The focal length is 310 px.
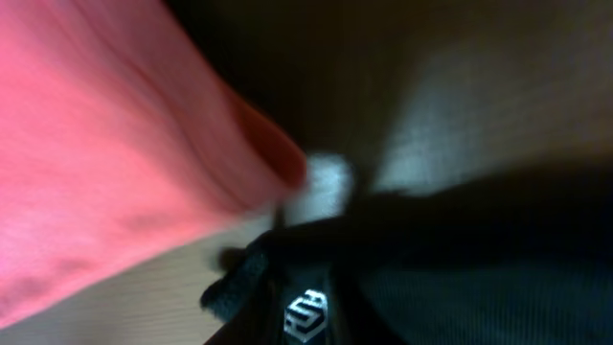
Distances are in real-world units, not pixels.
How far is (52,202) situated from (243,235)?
0.192 feet

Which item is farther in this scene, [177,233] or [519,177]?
[177,233]

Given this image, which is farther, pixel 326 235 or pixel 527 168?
pixel 326 235

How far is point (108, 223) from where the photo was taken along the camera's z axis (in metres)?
0.09

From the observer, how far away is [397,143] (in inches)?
2.52

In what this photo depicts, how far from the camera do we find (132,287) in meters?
0.12

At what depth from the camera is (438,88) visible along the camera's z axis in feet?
0.18

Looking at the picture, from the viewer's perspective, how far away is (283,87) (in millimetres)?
60

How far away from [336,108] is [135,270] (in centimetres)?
9.3

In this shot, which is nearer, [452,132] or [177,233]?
[452,132]

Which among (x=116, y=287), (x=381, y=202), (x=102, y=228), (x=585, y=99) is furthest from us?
(x=116, y=287)

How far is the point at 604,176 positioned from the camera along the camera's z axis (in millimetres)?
64

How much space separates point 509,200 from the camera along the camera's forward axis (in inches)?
2.77

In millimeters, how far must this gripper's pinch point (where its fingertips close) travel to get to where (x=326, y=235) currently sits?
21

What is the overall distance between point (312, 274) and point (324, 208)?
0.03 meters

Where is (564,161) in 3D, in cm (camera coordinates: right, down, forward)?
(5.3, -0.2, 6.2)

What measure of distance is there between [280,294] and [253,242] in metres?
0.02

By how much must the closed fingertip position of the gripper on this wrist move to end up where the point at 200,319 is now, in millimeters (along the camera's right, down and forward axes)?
(-42, 26, 32)

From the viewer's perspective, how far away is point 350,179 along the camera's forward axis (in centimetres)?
7.2

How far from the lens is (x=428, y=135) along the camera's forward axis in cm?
6.2

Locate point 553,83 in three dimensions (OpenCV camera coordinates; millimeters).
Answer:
(43, -15, 53)

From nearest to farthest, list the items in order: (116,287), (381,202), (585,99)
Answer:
1. (585,99)
2. (381,202)
3. (116,287)

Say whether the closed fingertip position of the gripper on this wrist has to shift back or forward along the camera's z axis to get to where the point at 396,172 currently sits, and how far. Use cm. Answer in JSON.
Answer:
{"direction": "back", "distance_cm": 2.6}

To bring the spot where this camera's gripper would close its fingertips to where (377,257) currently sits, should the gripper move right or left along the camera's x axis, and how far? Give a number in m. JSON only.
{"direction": "right", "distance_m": 0.021}

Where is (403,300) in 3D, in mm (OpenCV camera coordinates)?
(32, 42, 100)

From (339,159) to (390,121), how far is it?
14 millimetres
